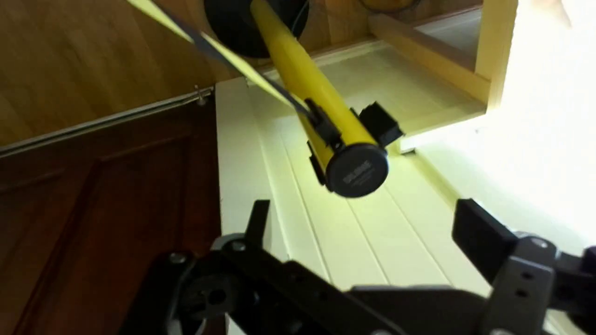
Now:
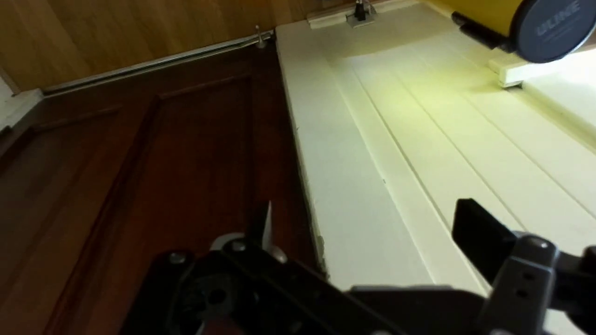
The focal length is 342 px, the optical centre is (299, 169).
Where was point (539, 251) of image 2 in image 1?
on the gripper
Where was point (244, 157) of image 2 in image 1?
[175, 227]
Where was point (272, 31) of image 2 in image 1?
[212, 88]
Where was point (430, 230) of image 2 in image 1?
hidden
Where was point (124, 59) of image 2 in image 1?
[66, 120]
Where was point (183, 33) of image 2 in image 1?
[125, 93]
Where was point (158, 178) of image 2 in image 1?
[93, 253]
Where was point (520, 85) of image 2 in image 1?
[414, 151]
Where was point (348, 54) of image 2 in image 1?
[277, 115]
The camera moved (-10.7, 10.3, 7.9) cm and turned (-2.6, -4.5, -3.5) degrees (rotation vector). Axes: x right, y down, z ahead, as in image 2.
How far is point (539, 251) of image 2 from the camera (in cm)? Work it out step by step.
In image 1: it moves with the camera, so can't triangulate
Depth by eye ≈ 11.1 cm
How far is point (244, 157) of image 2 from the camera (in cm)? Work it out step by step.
In image 1: (175, 227)
Lens distortion: small
Without the rotation = (175, 227) rotated by (2.6, 4.5, 3.5) degrees = (203, 203)
Disparity in y = 203 − 157 = 46 px
Pixels from centre = 203 − 169 = 34 px
Depth = (focal length × move down − pixels from centre × move ahead) ÷ disparity = (342 × 10.3 − 34 × 7.9) ÷ 46 = (3522.6 − 268.6) ÷ 46 = 3254 ÷ 46 = 70.7 cm
